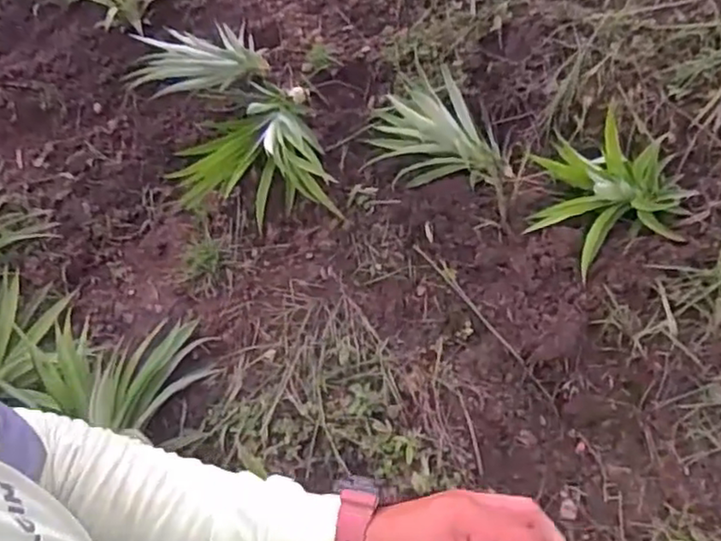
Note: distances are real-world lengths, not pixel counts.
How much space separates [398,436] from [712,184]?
0.882 meters

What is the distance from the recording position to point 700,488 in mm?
1238

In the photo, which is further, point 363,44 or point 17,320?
point 363,44

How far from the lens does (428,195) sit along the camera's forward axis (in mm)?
1531

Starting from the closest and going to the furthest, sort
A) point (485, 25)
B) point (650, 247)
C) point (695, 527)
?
point (695, 527)
point (650, 247)
point (485, 25)

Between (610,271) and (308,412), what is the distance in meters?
0.702

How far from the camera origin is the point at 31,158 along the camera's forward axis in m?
1.822

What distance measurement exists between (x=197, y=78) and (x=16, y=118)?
535mm

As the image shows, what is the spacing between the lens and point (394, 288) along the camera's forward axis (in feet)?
4.896

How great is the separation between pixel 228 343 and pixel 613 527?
2.901 ft

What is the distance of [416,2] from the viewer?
1.803m

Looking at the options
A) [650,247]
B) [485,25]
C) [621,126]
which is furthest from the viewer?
[485,25]

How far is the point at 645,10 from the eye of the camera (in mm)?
1589

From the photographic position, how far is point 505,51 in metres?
1.748

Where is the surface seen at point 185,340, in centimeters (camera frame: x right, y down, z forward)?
(-40.0, 15.9, 150.0)

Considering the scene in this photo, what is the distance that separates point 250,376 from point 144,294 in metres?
0.360

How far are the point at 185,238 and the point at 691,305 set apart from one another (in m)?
1.152

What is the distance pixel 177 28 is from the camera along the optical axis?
1875mm

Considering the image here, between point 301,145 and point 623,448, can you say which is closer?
point 623,448

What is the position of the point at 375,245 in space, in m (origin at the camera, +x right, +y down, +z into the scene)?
(0.035, -0.060, 1.559)

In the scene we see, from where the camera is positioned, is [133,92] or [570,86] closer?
[570,86]

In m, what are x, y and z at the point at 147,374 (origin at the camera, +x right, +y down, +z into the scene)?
(-0.472, 0.231, 1.458)

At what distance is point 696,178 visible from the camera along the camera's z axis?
1458 mm
